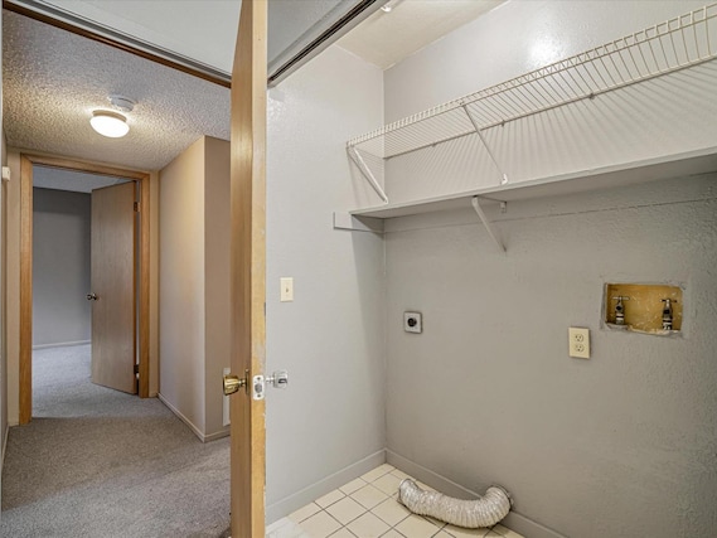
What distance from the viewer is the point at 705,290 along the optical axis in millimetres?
1130

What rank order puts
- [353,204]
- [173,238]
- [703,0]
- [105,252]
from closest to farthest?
[703,0], [353,204], [173,238], [105,252]

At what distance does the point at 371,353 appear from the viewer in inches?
82.5

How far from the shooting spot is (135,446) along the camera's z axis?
8.23ft

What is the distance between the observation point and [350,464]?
6.44 ft

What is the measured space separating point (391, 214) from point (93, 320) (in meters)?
3.84

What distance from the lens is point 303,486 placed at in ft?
5.79

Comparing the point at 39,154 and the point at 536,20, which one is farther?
the point at 39,154

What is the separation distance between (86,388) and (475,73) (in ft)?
14.8

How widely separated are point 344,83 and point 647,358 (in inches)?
75.8

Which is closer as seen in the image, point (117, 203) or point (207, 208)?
point (207, 208)

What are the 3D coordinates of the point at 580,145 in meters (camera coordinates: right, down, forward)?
(0.91, -0.50, 1.42)

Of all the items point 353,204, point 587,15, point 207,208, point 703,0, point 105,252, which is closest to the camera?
point 703,0

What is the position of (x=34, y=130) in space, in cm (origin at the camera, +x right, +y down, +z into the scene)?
(-229, -98, 254)

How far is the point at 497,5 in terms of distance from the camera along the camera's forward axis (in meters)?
1.63

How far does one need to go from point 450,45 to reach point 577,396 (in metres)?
1.79

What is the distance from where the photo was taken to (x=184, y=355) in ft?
9.58

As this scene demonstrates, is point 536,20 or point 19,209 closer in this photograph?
point 536,20

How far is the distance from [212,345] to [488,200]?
7.10ft

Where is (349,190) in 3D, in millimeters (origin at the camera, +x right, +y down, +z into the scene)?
(-49, -447, 2013)

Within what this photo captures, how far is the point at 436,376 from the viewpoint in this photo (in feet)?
6.21

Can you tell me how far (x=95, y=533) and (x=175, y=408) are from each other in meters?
1.39

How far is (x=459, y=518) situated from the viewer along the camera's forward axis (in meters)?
1.54
